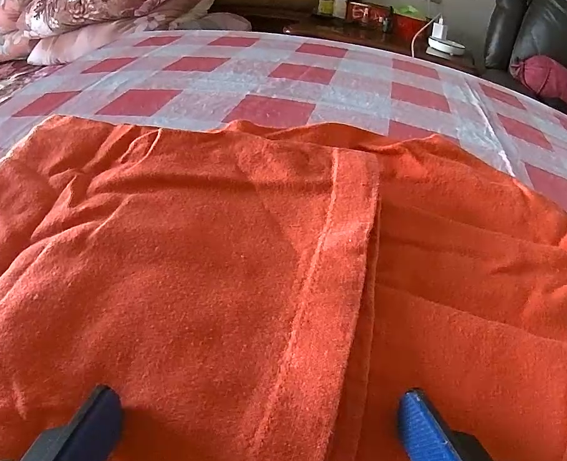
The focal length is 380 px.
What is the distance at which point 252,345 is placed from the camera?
0.120 metres

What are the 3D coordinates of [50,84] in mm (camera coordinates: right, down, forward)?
(-262, -182, 366)

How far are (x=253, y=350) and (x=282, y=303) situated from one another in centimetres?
2.1

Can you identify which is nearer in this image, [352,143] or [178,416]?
[178,416]

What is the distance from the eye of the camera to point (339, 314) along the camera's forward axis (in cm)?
12.4

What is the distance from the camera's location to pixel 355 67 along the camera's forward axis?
0.391 m

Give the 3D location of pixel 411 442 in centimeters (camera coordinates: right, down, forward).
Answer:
(3.8, 5.8, 9.3)

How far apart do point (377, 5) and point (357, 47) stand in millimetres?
935

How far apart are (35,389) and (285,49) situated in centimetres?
43.7

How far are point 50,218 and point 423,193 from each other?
0.181 m

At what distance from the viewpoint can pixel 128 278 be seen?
0.447 ft

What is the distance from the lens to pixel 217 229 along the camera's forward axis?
158 millimetres

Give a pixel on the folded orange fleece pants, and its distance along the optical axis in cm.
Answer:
(261,281), 14.1 cm

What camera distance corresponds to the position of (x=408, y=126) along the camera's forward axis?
11.05 inches

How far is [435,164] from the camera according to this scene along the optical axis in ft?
0.644

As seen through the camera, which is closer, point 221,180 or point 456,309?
point 456,309

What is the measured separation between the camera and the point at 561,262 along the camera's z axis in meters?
0.146

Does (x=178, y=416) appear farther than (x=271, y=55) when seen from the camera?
No
